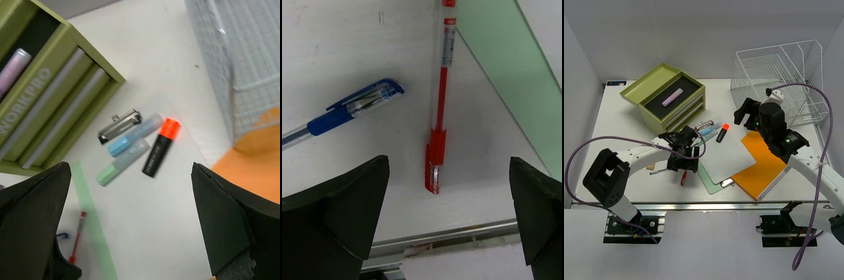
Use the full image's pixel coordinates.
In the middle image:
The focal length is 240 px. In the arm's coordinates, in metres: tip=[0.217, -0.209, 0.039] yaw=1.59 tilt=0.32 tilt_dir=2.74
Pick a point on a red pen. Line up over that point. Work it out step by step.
Red pen: at (439, 108)
Spot straight below the gripper: (444, 141)
Error right in the image ≈ -0.003 m
Error up in the image ≈ 0.024 m
Image right, in the arm's axes = (cos(yaw), sin(yaw)) = (cos(1.59), sin(1.59)) = (-0.019, 1.000)
Image up, in the arm's axes = (-sin(yaw), cos(yaw)) = (-1.000, -0.019)
Move = error right × image right + error up × image up = -0.003 × (-0.019, 1.000) + 0.024 × (-1.000, -0.019) = (-0.024, -0.003) m
Target = tip + move = (0.217, -0.209) + (-0.024, -0.003) = (0.193, -0.212) m
Length of the move = √((-0.024)² + (-0.003)²) = 0.024 m
Lined up before moving (within 0.02 m)? 0.024 ≥ 0.02, so no
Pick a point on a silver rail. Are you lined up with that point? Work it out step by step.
Silver rail: at (466, 234)
Spot straight below the gripper: (444, 141)
Error right in the image ≈ 0.021 m
Error up in the image ≈ -0.138 m
Image right, in the arm's axes = (cos(yaw), sin(yaw)) = (cos(1.59), sin(1.59)) = (-0.019, 1.000)
Image up, in the arm's axes = (-sin(yaw), cos(yaw)) = (-1.000, -0.019)
Move = error right × image right + error up × image up = 0.021 × (-0.019, 1.000) + (-0.138) × (-1.000, -0.019) = (0.138, 0.024) m
Target = tip + move = (0.217, -0.209) + (0.138, 0.024) = (0.355, -0.185) m
Length of the move = √(0.138² + 0.024²) = 0.140 m
Lined up (within 0.02 m)? 0.140 ≥ 0.02, so no
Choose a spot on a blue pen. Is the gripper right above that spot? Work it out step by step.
Blue pen: at (338, 114)
Spot straight below the gripper: (444, 141)
Error right in the image ≈ -0.065 m
Error up in the image ≈ 0.025 m
Image right, in the arm's axes = (cos(yaw), sin(yaw)) = (cos(1.59), sin(1.59)) = (-0.019, 1.000)
Image up, in the arm's axes = (-sin(yaw), cos(yaw)) = (-1.000, -0.019)
Move = error right × image right + error up × image up = -0.065 × (-0.019, 1.000) + 0.025 × (-1.000, -0.019) = (-0.024, -0.065) m
Target = tip + move = (0.217, -0.209) + (-0.024, -0.065) = (0.193, -0.274) m
Length of the move = √((-0.024)² + (-0.065)²) = 0.069 m
Lined up (within 0.02 m)? 0.069 ≥ 0.02, so no
